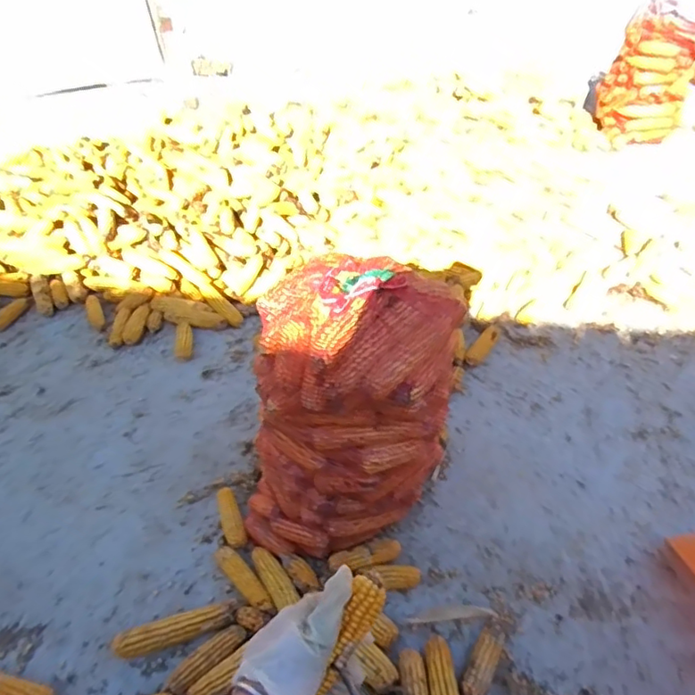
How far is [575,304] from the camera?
1.768m

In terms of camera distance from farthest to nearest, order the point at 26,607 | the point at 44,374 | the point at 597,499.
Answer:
the point at 44,374 → the point at 597,499 → the point at 26,607

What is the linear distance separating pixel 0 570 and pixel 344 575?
976 mm

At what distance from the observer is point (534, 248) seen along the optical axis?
200.5 centimetres

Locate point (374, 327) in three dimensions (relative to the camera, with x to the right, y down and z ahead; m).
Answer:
(0.039, -0.027, 0.848)

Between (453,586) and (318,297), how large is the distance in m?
0.602

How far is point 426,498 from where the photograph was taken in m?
1.189

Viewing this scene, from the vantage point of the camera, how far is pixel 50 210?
2.086 m

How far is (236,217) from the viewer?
2.028 meters

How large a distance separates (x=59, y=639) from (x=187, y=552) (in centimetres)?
26.0

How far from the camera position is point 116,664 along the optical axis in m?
0.937

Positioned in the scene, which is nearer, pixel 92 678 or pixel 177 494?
pixel 92 678

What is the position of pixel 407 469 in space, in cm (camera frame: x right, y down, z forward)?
(10.1, 20.8, 95.3)

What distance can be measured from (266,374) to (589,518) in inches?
30.15

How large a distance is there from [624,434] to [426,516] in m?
0.556

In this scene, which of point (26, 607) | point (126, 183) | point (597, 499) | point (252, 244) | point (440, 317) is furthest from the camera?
point (126, 183)

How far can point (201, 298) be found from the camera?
179.8 centimetres

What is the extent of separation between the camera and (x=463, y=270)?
184.0cm

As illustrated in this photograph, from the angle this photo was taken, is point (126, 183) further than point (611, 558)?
Yes

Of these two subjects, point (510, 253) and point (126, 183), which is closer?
point (510, 253)

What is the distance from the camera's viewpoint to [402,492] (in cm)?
101.8

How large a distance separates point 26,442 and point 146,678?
700 mm

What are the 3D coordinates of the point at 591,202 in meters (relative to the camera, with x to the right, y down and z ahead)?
(0.941, -0.554, 2.280)
